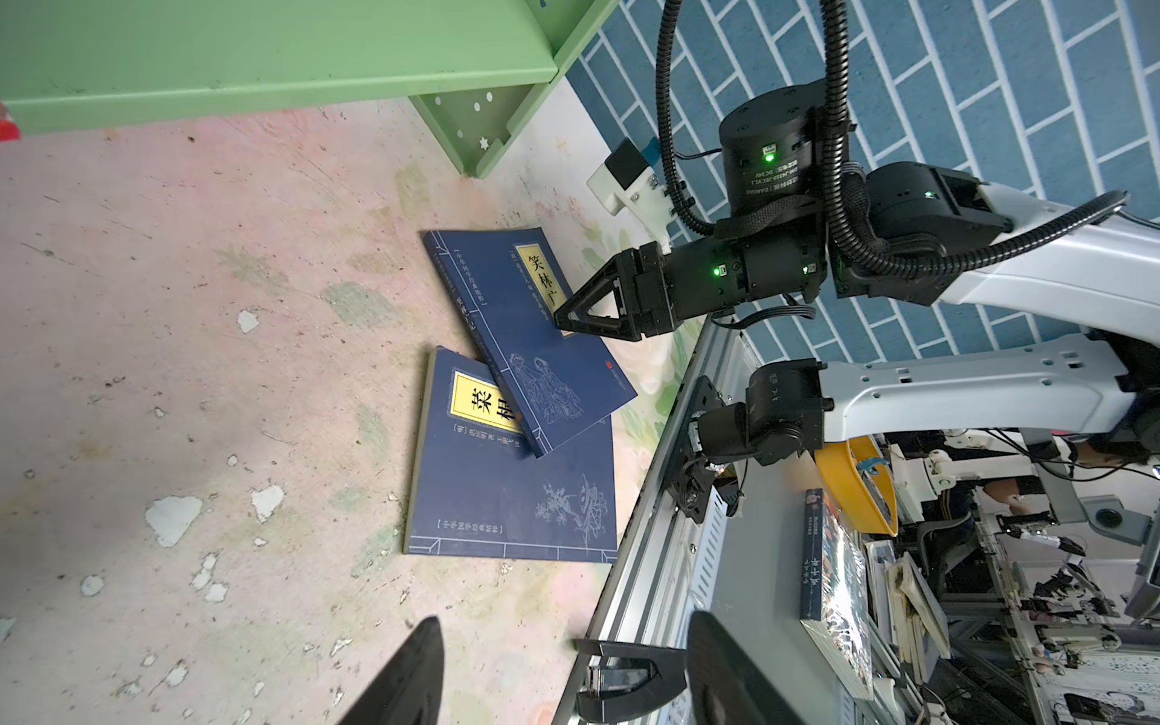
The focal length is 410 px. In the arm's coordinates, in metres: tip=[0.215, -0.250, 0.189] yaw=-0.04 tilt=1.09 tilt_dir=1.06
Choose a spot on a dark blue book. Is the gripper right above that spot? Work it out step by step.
Dark blue book: pixel (557, 373)
Where the gripper would land: (333, 621)
Error right in the picture ≈ 0.132 m
Error up in the picture ≈ 0.173 m
Picture right, in the arm's axes = (cos(yaw), sin(yaw)) = (cos(-0.04), sin(-0.04)) = (0.999, -0.040)
Picture up, in the arm's axes = (-sin(yaw), cos(yaw)) = (0.040, 0.999)
Move = error right · picture right + error up · picture up = 0.132 · (0.999, -0.040) + 0.173 · (0.040, 0.999) = (0.139, 0.168) m
Goal = tip + move = (0.215, -0.250) + (0.139, 0.168) = (0.354, -0.082) m
Distance to move = √(0.139² + 0.168²) = 0.218 m
Lined up (within 0.02 m)? 0.218 ≥ 0.02, so no
